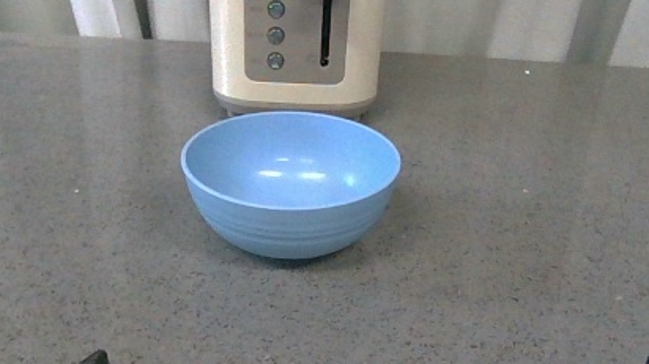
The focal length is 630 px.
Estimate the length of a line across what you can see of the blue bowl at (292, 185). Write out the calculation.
Real size ≈ 11.6 cm
Opposite edges: (186, 185), (393, 185)
Apparent size = 393 − 186 = 207 px
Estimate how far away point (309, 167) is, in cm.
44.6
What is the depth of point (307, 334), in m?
0.327
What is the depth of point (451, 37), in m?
0.764
